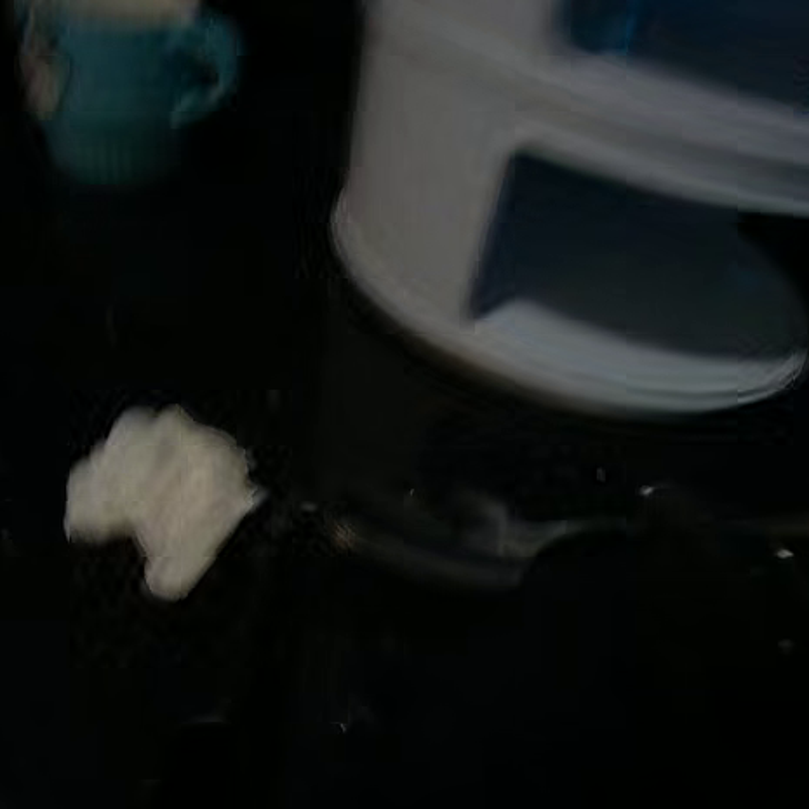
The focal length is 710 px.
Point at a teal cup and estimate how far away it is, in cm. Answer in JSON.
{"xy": [119, 87], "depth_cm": 30.5}
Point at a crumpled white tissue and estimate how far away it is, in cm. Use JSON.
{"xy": [162, 494], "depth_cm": 20.4}
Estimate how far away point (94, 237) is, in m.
0.313
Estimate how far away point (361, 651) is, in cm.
19.0
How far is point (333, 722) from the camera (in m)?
0.175
